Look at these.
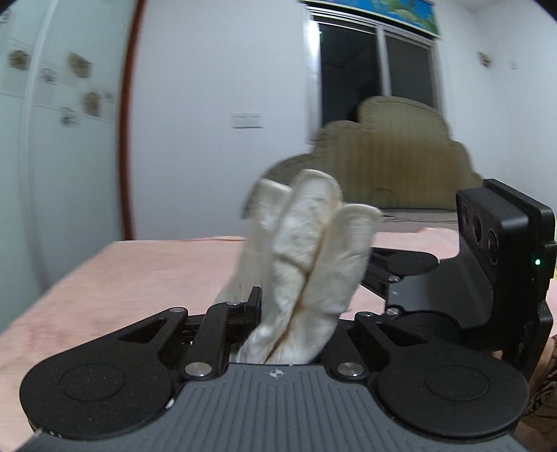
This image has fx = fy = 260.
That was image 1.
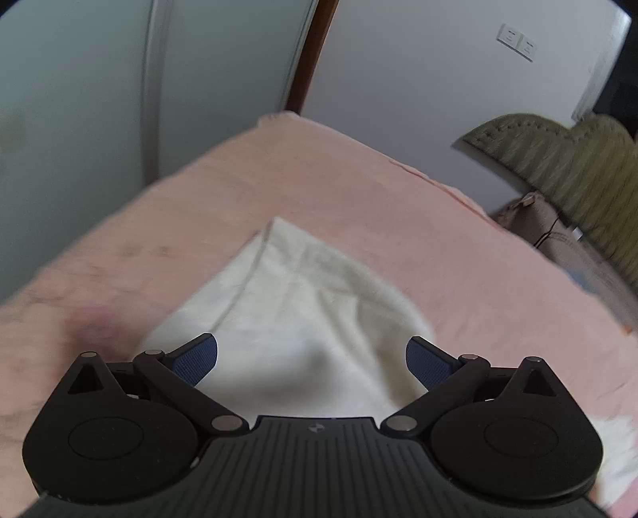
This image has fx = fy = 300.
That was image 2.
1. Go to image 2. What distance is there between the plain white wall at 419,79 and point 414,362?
roughly 1.27 m
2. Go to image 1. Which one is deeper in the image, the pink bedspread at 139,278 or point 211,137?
point 211,137
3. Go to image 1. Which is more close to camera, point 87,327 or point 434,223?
point 87,327
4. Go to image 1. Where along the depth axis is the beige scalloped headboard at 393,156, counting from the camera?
roughly 1.52 m
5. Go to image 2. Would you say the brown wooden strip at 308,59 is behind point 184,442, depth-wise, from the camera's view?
yes
